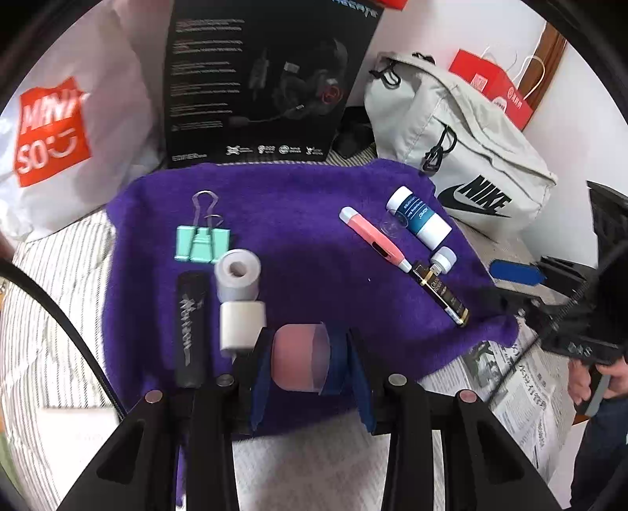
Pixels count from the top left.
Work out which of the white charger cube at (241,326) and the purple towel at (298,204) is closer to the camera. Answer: The white charger cube
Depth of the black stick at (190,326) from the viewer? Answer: Approximately 137mm
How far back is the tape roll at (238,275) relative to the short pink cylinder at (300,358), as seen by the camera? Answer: Approximately 42mm
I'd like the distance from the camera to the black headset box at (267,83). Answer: Approximately 187mm
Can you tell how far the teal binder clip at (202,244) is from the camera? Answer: Approximately 169mm
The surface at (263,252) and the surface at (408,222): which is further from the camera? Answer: The surface at (408,222)
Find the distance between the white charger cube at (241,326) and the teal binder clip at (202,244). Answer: Approximately 77mm
